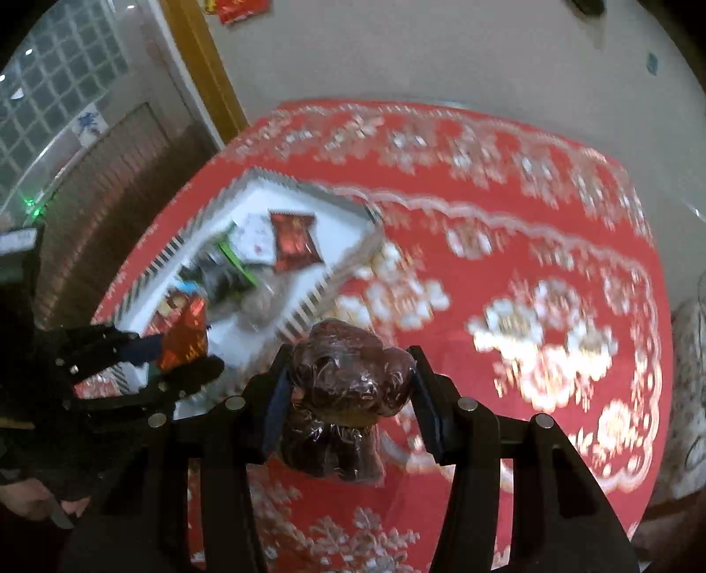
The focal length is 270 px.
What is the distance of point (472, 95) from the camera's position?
0.398m

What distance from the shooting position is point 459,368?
8.03 inches

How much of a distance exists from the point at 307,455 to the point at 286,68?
72.9cm

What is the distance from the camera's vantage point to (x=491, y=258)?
0.815 ft

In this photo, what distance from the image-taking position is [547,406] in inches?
6.63

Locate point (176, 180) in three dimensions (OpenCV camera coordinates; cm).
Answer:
(-47.7, -29.5, 59.0)

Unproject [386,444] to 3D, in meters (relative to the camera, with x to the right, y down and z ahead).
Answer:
(0.028, 0.121, 0.184)

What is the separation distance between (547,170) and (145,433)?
1.601ft

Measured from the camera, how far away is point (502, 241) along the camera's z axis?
0.256m

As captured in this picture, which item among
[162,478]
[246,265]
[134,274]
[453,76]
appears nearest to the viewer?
[162,478]

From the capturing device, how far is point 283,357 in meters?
0.107

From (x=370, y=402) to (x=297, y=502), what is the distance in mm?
160

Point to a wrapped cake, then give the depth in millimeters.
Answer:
(349, 379), 95 millimeters

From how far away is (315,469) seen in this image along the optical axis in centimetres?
11.1

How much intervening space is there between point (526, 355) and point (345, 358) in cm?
18.4

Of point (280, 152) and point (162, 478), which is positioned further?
point (280, 152)

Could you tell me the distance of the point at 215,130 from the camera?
2.020ft

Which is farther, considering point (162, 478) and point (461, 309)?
point (461, 309)
